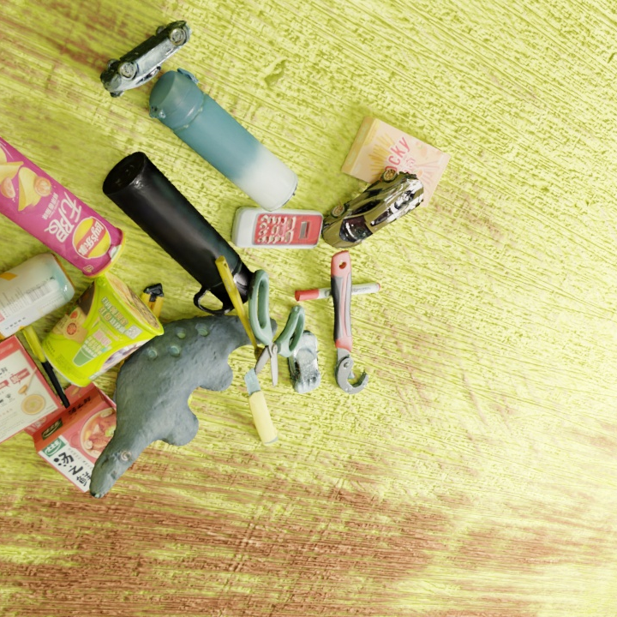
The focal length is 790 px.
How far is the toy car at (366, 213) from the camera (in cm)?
111.4
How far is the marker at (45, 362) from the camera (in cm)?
100.1
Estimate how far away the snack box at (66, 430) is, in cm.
105.7
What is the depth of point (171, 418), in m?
0.997
